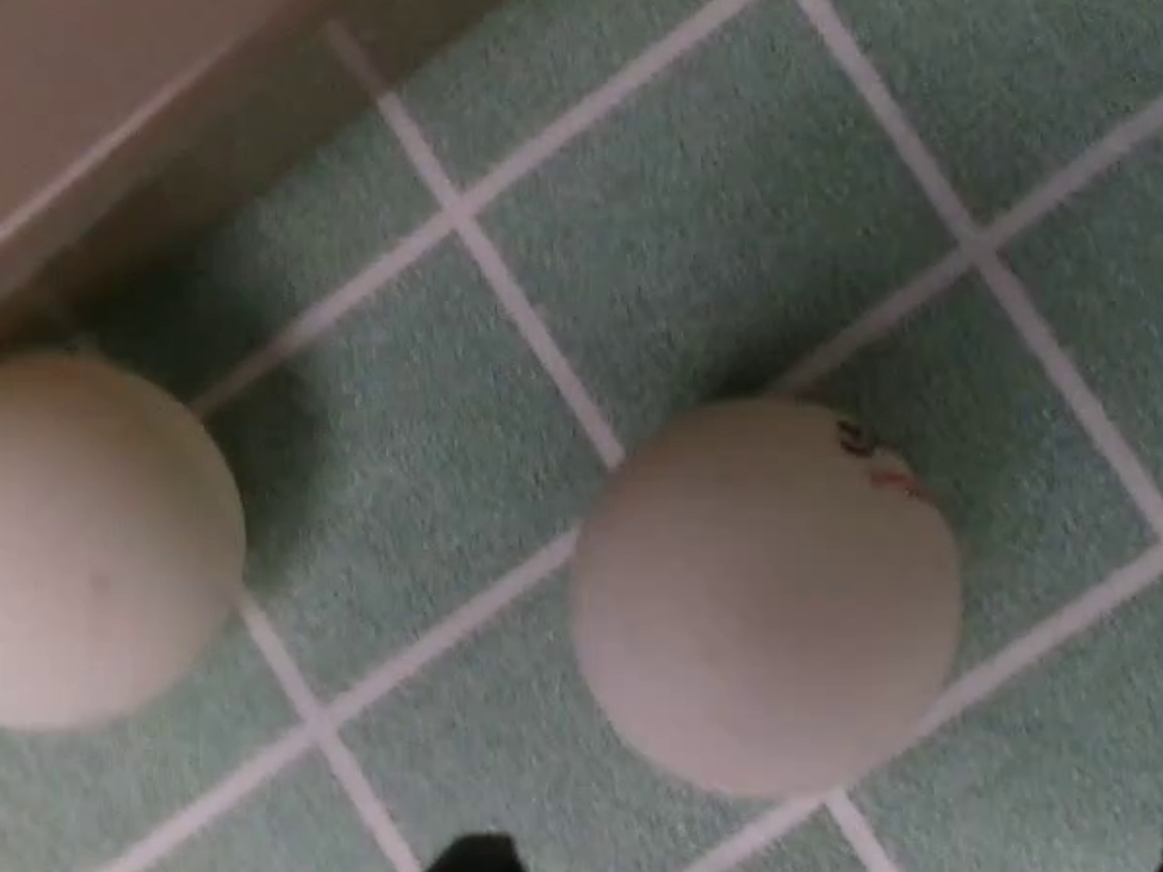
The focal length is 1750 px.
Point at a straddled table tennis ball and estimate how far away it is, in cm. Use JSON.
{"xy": [764, 573], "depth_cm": 16.3}
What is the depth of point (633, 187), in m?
0.202
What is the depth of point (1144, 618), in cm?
19.1
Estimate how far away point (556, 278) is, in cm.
20.3
